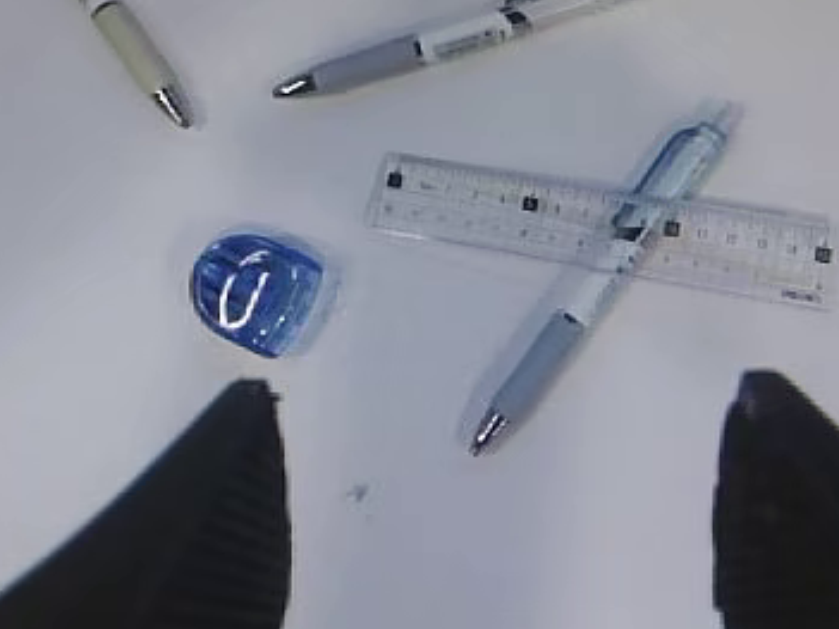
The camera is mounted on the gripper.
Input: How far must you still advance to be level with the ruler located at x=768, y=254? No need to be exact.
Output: 25 centimeters ahead.
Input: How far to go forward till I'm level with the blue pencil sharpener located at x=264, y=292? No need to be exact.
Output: Close to 24 centimeters.
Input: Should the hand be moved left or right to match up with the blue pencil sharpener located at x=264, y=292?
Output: Easy: left.
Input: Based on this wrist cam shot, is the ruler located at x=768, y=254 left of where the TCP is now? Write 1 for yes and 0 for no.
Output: 0
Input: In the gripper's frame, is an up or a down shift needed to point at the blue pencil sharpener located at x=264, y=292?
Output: Move down.
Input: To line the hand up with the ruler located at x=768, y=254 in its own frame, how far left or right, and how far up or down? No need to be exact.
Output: You'd move 10 centimeters right and 12 centimeters down.
